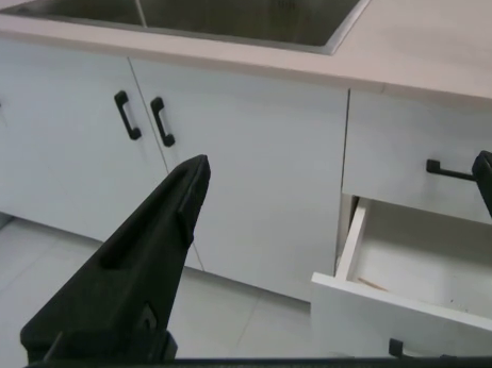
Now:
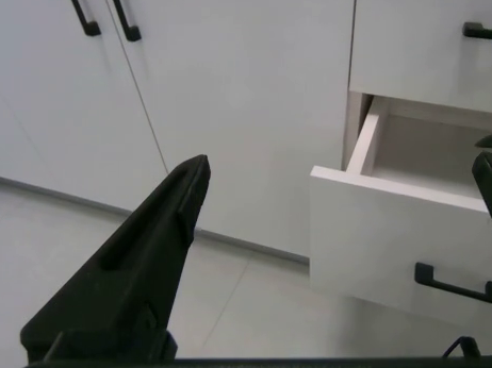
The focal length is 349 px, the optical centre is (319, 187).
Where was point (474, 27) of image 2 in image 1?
[434, 164]
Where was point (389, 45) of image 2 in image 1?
[372, 168]
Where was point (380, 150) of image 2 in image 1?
[368, 221]
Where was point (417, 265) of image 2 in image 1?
[391, 340]
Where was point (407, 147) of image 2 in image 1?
[391, 217]
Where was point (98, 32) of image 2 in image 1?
[139, 135]
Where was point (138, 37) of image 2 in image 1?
[173, 142]
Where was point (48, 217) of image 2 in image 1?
[79, 256]
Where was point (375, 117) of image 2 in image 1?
[363, 210]
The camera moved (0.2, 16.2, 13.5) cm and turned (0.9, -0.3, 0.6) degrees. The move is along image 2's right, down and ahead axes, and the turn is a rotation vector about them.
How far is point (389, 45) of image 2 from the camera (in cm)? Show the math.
In image 1: (372, 168)
Lens distortion: small
Without the rotation = (372, 168) rotated by (-0.9, 0.3, -0.6) degrees = (374, 173)
Disparity in y = 173 − 45 = 128 px
Pixels from centre = 173 − 187 = -14 px
Depth = (focal length × move down − pixels from centre × move ahead) / disparity = (349 × 16.2 − (-14) × 13.5) / 128 = (5653.8 − (-189)) / 128 = 5842.8 / 128 = 45.6 cm
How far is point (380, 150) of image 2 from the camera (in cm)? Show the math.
In image 1: (368, 221)
Lens distortion: small
Without the rotation = (368, 221) rotated by (-0.9, 0.3, -0.6) degrees = (370, 226)
Disparity in y = 226 − 150 = 76 px
Pixels from centre = 226 − 187 = 39 px
Depth = (focal length × move down − pixels from centre × move ahead) / disparity = (349 × 16.2 − 39 × 13.5) / 76 = (5653.8 − 526.5) / 76 = 5127.3 / 76 = 67.5 cm
